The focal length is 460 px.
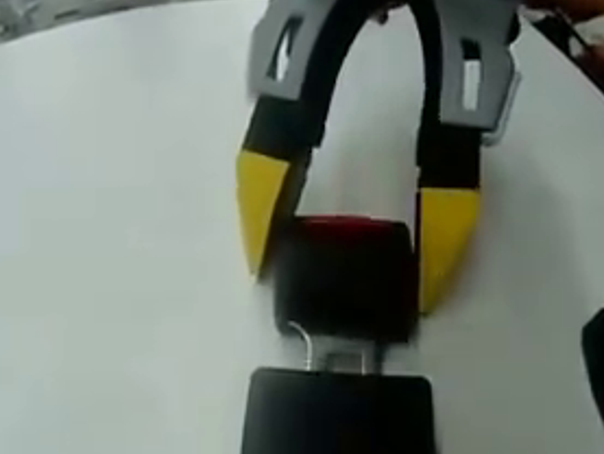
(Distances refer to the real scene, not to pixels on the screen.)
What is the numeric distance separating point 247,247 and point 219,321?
0.105 feet

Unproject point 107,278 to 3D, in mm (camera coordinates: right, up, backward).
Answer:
(-87, -20, -195)

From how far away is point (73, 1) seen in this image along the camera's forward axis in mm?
3292

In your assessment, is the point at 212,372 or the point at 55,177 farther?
the point at 55,177

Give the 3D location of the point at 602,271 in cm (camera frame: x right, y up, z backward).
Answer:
(14.9, -1.5, -19.5)

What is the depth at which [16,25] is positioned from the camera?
3.502 m

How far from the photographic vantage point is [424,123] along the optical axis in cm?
16.5

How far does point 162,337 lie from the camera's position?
0.557 ft

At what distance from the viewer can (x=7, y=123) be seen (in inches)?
13.47

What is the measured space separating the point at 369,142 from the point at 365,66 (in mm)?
130

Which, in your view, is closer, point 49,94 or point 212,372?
point 212,372

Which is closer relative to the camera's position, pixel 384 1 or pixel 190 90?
pixel 384 1

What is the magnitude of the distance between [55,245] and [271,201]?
0.395ft

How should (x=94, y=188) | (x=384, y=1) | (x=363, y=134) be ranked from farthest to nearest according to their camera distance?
(x=363, y=134) > (x=94, y=188) > (x=384, y=1)

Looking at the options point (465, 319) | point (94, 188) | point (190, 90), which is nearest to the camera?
point (465, 319)

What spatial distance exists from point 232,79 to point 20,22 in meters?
4.523

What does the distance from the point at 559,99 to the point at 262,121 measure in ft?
0.990

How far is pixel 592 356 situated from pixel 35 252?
0.261 metres

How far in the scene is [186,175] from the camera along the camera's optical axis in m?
0.252

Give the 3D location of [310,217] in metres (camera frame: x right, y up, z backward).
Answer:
(0.003, 0.004, -0.183)

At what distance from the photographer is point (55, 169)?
0.887ft

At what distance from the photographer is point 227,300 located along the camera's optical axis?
18.3 centimetres

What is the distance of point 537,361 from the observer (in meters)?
0.158
